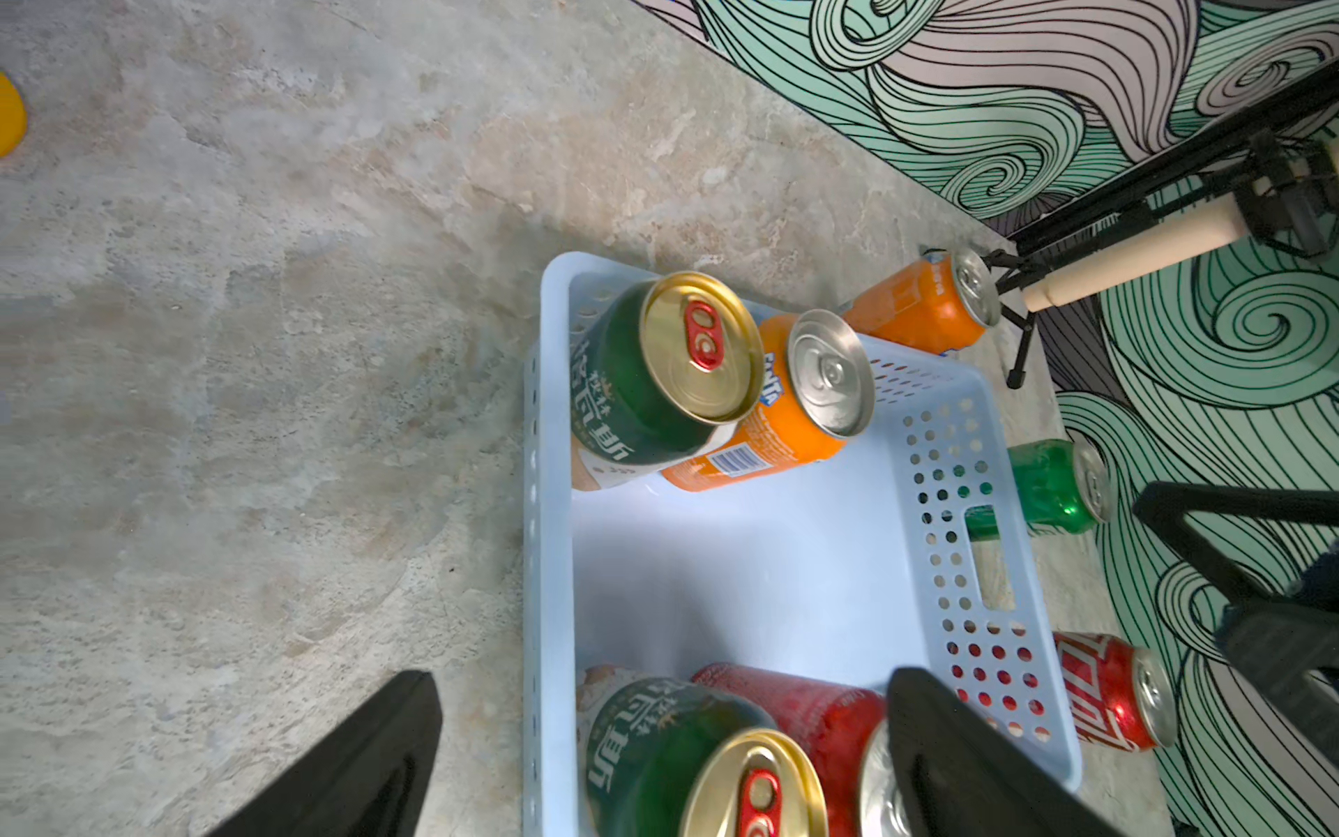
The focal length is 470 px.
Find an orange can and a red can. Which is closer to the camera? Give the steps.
Orange can: at (816, 405), depth ≈ 19.2 cm
Red can: at (1123, 704), depth ≈ 29.0 cm
Compare the depths: 19.2 < 29.0
Closer: orange can
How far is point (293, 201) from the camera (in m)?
0.215
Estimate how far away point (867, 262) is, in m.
0.472
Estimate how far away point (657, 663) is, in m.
0.250
